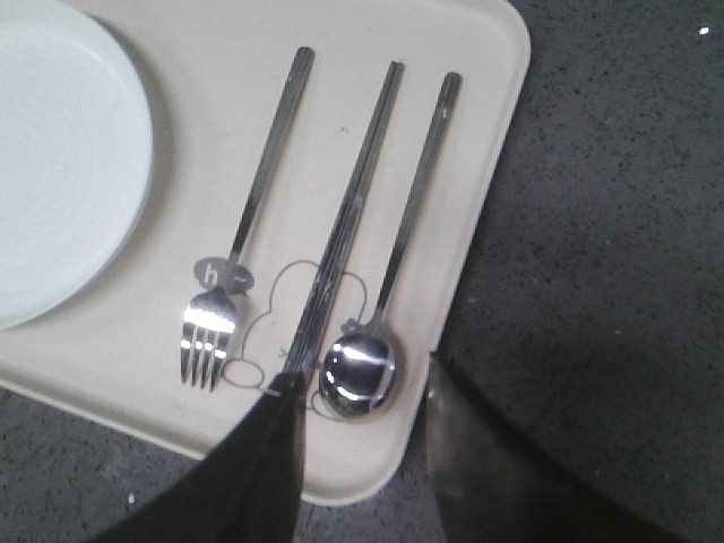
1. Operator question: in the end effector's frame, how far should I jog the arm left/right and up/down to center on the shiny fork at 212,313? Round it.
Left: 8 centimeters, down: 5 centimeters.
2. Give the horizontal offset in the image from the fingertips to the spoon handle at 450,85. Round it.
Right: 4 centimeters.
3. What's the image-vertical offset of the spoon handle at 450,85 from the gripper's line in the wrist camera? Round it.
Up: 5 centimeters.
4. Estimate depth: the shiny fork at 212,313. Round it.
Approximately 28 centimeters.
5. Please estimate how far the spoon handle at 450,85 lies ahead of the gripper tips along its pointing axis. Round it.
Approximately 20 centimeters.
